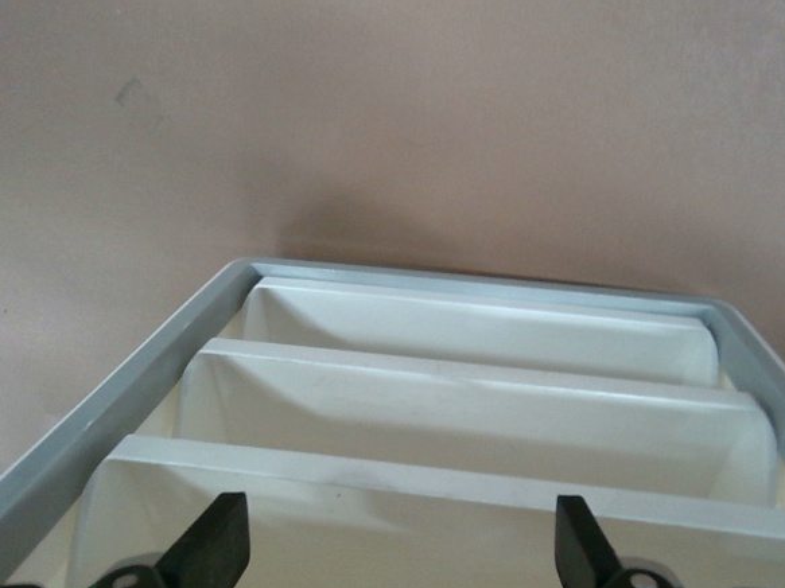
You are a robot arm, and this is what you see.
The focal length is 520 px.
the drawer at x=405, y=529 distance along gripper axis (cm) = 1.0
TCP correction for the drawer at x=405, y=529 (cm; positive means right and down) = [0.1, 0.6]
